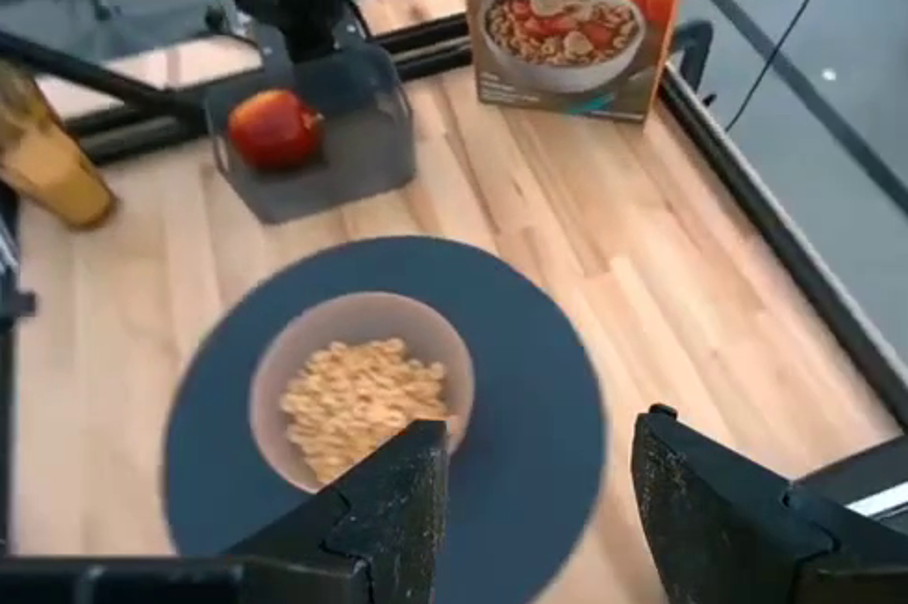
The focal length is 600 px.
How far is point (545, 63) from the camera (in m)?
0.625
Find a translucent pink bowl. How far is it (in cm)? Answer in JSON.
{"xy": [356, 317], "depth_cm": 51.0}
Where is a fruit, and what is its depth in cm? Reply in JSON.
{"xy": [275, 123], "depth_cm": 60.5}
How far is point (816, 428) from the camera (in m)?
0.507
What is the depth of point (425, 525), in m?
0.085
